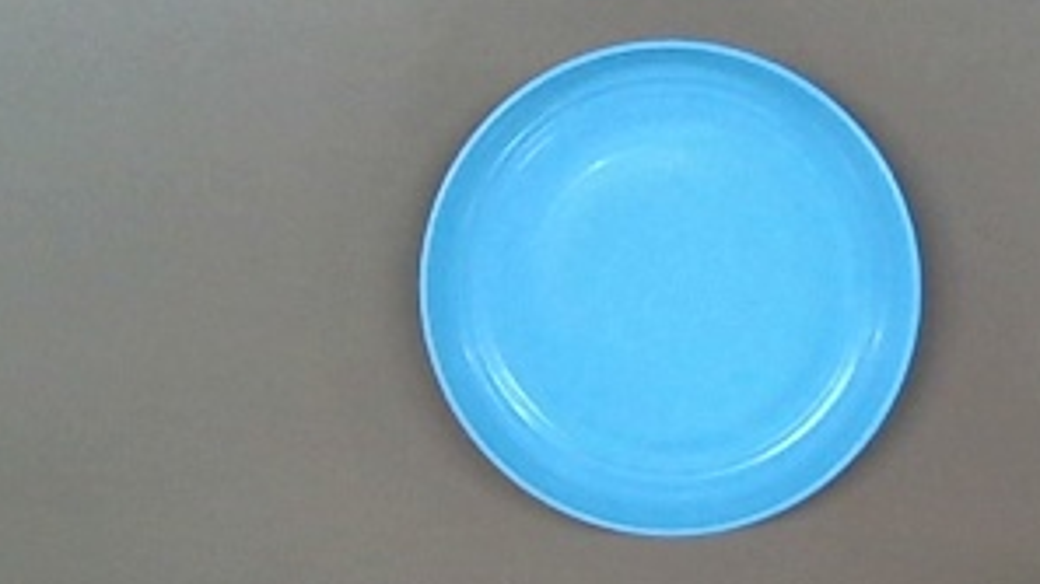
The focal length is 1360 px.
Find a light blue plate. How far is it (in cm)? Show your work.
Location: (670, 302)
Edge pixels: (421, 288), (919, 288)
Size in the image = 919 - 421 = 498 px
True size ≈ 20.0 cm
Depth = focal length × true size / size in the image = 1360 × 20.0 / 498 = 54.6 cm
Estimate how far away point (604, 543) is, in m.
0.581
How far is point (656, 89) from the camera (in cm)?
54.0
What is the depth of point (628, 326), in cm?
56.0
